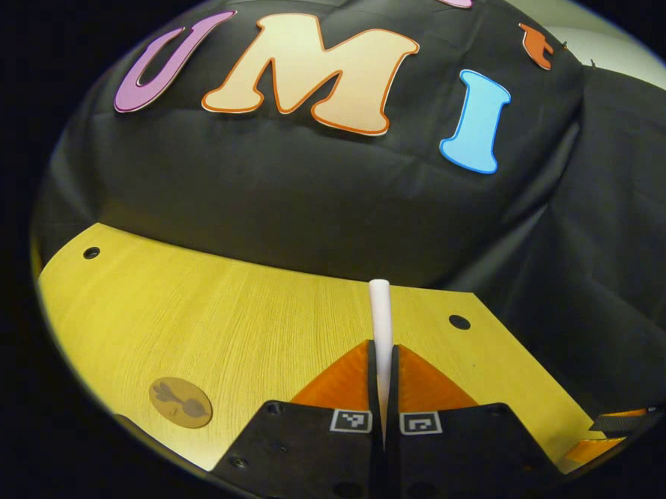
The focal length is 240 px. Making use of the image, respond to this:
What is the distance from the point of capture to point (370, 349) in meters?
0.130

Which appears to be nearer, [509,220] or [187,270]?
[187,270]

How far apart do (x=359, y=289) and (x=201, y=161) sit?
450mm

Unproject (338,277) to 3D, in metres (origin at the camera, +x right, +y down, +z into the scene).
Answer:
(0.013, 0.073, 0.559)

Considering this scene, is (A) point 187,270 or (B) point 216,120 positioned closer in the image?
(B) point 216,120

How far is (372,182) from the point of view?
443 mm

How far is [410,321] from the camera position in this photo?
17.18 inches

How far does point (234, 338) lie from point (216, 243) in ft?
0.827

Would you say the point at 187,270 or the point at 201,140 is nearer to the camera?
the point at 201,140

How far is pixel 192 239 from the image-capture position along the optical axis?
1.526ft

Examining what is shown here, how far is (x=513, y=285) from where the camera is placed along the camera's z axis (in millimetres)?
565

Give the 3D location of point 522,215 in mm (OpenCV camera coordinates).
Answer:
(500, -106, 489)

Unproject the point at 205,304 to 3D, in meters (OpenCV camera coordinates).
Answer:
(-0.224, 0.103, 0.362)

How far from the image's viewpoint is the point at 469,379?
0.288 meters

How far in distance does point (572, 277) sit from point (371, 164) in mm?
625

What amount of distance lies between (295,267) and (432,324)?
0.327 metres

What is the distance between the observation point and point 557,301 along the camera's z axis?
42.5 centimetres

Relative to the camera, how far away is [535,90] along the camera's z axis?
1.020 ft

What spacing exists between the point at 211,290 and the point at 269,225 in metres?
0.185

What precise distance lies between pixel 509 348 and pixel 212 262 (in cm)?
67.2

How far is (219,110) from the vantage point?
1.091 feet
